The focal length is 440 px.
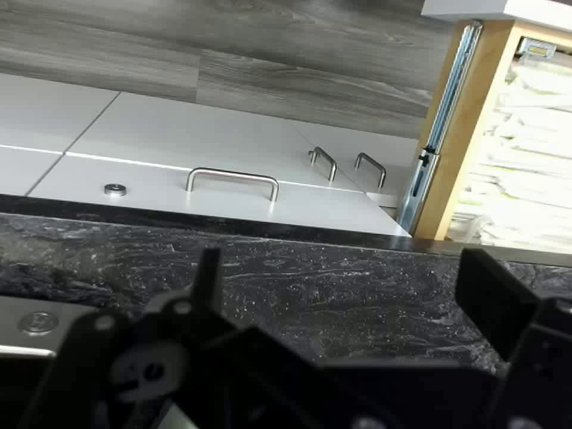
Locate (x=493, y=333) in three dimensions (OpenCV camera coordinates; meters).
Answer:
(0.064, 0.037, 0.141)

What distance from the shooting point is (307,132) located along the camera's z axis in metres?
1.03

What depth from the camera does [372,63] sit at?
1265 mm

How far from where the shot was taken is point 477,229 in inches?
22.80

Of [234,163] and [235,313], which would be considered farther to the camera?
[234,163]

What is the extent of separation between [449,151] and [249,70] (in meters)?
0.80

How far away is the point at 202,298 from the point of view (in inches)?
4.82

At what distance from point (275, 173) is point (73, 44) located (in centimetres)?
76.9

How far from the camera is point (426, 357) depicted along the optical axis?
1.673 ft

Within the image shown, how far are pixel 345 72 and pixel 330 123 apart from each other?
14.6cm

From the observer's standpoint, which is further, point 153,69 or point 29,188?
point 153,69

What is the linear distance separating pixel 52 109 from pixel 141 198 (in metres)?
0.42

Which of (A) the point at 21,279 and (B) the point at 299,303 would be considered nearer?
(A) the point at 21,279

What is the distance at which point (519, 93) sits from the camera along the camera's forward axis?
1.815ft

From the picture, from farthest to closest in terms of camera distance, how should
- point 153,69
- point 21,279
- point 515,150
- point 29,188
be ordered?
point 153,69 > point 515,150 > point 29,188 > point 21,279

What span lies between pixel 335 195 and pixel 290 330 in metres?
0.23

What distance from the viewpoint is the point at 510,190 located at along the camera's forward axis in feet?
1.95

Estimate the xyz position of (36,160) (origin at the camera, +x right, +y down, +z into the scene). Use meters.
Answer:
(-0.293, -0.064, 0.495)

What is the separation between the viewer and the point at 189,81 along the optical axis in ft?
3.85

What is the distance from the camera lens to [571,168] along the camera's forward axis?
0.61m

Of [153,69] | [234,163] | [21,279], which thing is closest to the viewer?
[21,279]

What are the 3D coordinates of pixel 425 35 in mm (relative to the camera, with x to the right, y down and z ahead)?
(389, -505, 1264)

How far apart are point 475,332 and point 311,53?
92.4 cm
